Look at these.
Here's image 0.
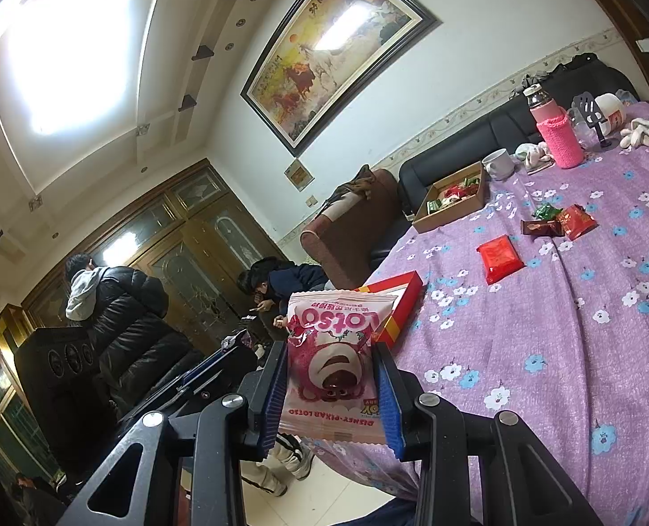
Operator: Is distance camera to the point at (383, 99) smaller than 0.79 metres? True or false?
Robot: false
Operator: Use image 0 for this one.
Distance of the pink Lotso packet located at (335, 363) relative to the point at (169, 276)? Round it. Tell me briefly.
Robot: roughly 3.27 metres
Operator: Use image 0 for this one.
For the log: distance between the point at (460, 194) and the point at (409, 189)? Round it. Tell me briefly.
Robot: About 1.22 metres.
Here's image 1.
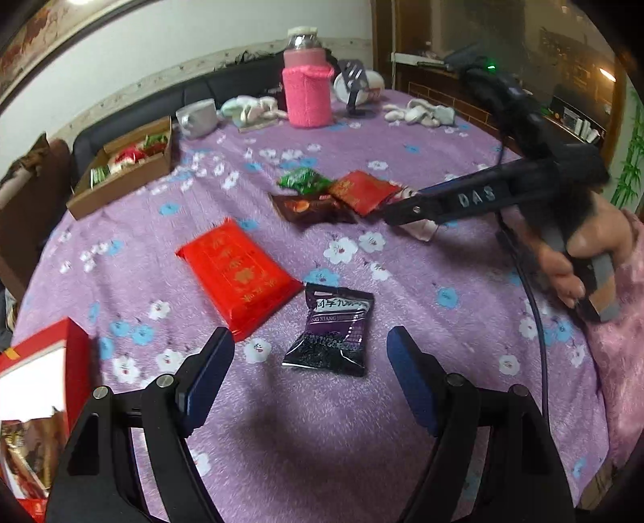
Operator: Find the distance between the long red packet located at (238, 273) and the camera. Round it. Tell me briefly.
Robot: I'd estimate 0.17 metres.
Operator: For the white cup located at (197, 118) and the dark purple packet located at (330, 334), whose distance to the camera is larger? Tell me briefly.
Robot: The white cup.
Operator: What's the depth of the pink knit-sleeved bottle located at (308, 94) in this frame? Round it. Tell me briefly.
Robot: Close to 0.33 metres.
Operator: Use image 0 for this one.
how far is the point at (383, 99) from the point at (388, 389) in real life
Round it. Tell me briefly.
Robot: approx 2.17 metres
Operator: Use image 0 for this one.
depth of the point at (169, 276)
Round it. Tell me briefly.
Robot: It's roughly 2.82 metres from the lens.
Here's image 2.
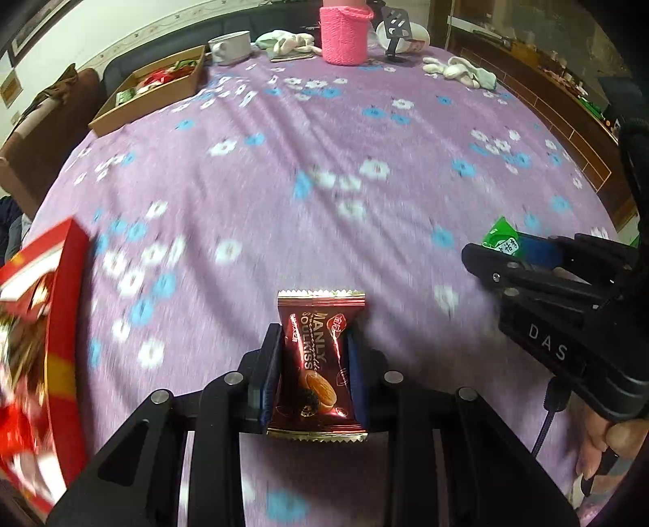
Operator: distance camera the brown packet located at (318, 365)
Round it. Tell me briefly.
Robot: It's about 0.10 metres away.
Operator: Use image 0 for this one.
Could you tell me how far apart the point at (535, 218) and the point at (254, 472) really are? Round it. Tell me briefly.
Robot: Around 1.53 metres.
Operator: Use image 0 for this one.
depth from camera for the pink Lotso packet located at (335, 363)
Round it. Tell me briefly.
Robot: 0.10 metres from the camera.
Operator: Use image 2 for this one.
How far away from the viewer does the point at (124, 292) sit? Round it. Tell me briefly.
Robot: Maybe 0.14 metres.
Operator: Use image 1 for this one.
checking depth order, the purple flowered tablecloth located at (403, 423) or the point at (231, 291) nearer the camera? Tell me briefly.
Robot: Should be the purple flowered tablecloth located at (403, 423).
